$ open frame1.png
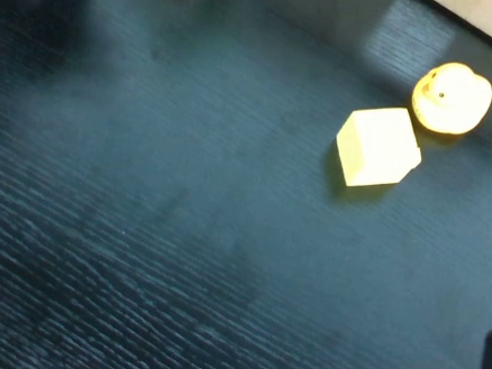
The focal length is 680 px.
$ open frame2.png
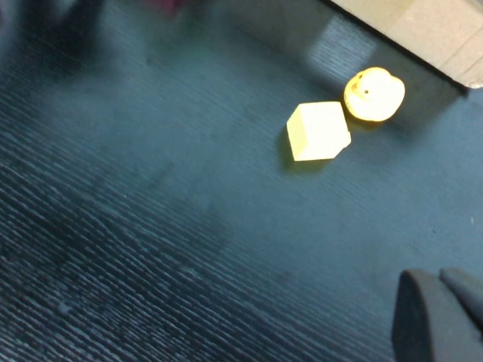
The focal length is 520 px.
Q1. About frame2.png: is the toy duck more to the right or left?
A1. Right

